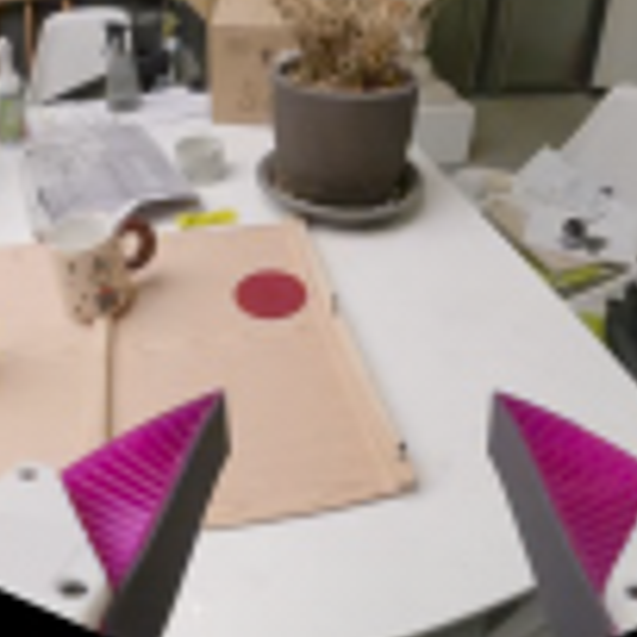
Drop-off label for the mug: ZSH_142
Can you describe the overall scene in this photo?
A white table holds a beige mat with a red circle on it, a patterned mug, some papers and a dry plant in a grey pot. Two gripper fingers with pink-purple inner surfaces reach in from the bottom of the view. Chairs, a cardboard box and other clutter are blurred in the background.
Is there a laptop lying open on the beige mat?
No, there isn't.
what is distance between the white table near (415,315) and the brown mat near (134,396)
Looks like 34.6 cm.
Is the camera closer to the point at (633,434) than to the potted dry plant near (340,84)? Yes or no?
Yes.
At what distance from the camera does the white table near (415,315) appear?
67.1 cm, roughly.
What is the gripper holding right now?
The gripper is open and isn't holding anything.
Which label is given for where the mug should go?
The mug should go to ZSH_142.
